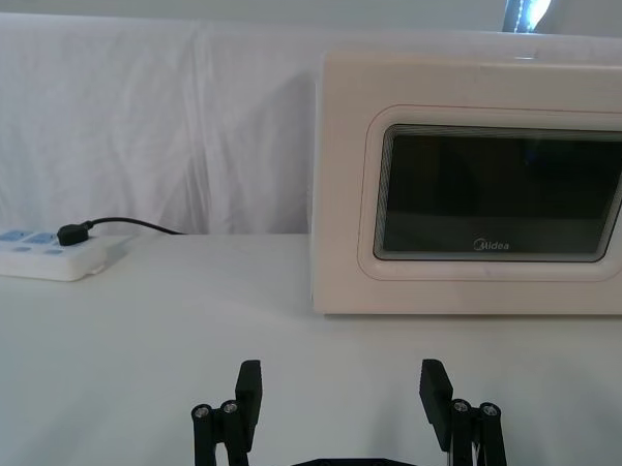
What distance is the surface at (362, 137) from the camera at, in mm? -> 335 millimeters
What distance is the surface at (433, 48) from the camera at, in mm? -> 616 millimeters
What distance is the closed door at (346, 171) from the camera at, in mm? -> 345 millimeters
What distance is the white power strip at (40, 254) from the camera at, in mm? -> 473 millimeters
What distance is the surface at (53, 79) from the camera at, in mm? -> 584 millimeters
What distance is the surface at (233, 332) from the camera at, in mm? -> 397 millimeters
